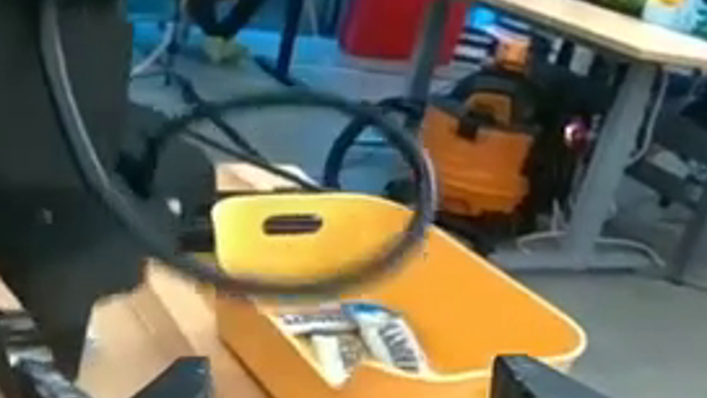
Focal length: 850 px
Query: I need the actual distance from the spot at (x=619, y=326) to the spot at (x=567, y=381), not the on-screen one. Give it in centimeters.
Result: They're about 279.4 centimeters apart.
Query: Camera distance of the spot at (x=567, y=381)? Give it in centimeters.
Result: 9.7 centimeters, roughly.
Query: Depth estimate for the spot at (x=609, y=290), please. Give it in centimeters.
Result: The spot at (x=609, y=290) sits about 301.4 centimeters away.
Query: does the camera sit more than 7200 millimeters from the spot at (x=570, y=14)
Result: No
